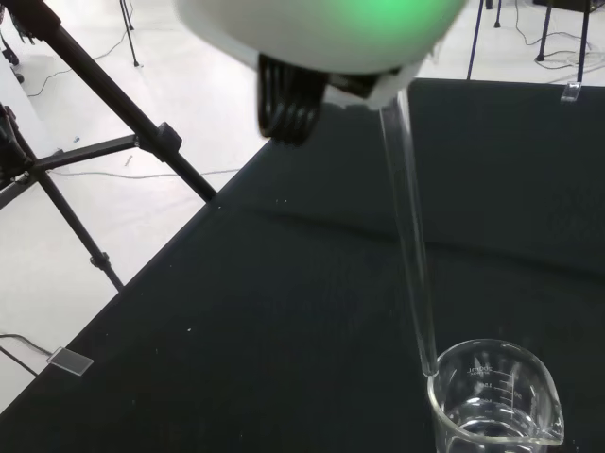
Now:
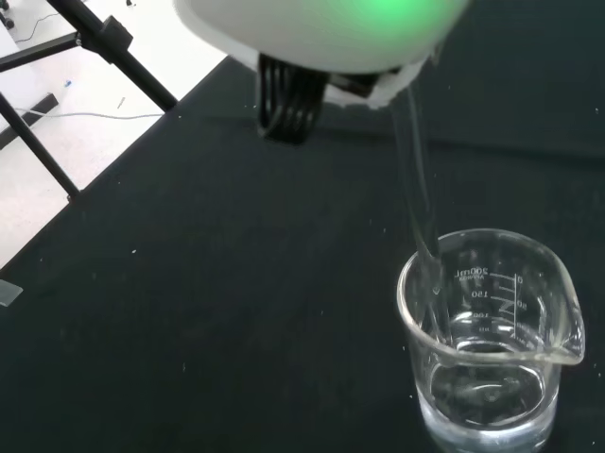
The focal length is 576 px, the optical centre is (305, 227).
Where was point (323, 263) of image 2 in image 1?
[353, 347]
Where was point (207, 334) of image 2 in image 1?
[259, 406]
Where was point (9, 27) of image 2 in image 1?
[21, 82]
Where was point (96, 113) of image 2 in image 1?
[105, 170]
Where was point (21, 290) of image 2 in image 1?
[91, 361]
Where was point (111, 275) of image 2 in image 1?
[171, 350]
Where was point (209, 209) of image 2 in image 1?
[252, 294]
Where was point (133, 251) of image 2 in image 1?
[189, 329]
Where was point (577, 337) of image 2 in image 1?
[558, 424]
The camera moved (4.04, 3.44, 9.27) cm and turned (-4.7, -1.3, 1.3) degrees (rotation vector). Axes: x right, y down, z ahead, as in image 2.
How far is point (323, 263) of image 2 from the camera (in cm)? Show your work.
Match in image 1: (353, 347)
Lens distortion: small
Corrected for the turn = (353, 347) rotated by (4.7, 1.3, -1.3) degrees = (368, 297)
Disparity in x = 368 - 323 = 45 px
Pixels from centre = 368 - 305 = 63 px
Depth = (focal length × move right - pixels from centre × move ahead) / disparity = (576 × 4.04 - 63 × 9.27) / 45 = (2327.04 - 584.01) / 45 = 1743.03 / 45 = 38.7 cm
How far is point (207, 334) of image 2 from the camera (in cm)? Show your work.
Match in image 1: (259, 406)
Lens distortion: small
Corrected for the turn = (259, 406) rotated by (4.7, 1.3, -1.3) degrees = (276, 356)
Disparity in x = 276 - 207 = 69 px
Pixels from centre = 276 - 305 = -29 px
Depth = (focal length × move right - pixels from centre × move ahead) / disparity = (576 × 4.04 - (-29) × 9.27) / 69 = (2327.04 - (-268.83)) / 69 = 2595.87 / 69 = 37.6 cm
